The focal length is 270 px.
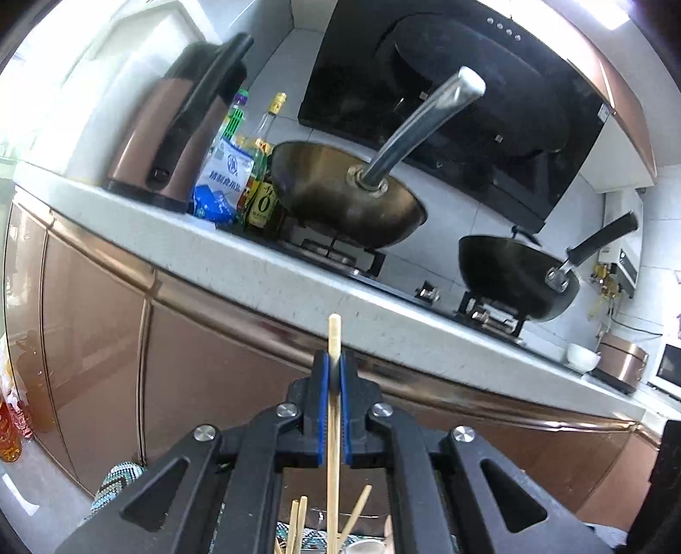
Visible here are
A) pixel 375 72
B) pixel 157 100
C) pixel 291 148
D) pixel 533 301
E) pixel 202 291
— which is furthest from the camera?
pixel 375 72

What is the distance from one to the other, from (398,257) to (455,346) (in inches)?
23.77

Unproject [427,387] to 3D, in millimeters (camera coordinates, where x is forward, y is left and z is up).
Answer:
(226, -83, -103)

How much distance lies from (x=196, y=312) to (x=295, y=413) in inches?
7.13

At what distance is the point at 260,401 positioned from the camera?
0.738 ft

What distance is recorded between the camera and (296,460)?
0.065 metres

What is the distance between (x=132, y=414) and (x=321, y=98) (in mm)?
840

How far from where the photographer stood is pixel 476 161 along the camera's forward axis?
2.242ft

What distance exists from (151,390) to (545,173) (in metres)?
1.052

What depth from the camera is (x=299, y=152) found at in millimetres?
384

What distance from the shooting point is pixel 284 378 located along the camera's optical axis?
22.3 cm

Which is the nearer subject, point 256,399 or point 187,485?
point 187,485

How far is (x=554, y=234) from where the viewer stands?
808 millimetres

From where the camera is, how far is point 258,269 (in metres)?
0.208

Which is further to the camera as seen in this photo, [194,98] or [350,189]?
[350,189]

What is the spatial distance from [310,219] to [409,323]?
31.3 centimetres

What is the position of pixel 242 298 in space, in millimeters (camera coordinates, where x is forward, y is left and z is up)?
(209, 81, -17)

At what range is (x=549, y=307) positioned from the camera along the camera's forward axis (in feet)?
1.355

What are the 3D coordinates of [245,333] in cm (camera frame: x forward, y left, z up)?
(21.8, 8.2, -4.9)

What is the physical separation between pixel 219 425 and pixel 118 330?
0.156m

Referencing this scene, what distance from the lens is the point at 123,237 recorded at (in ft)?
0.661

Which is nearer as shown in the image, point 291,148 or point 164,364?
point 164,364

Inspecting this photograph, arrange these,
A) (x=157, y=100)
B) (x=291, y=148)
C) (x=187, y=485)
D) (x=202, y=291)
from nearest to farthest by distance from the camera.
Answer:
(x=187, y=485) < (x=202, y=291) < (x=157, y=100) < (x=291, y=148)
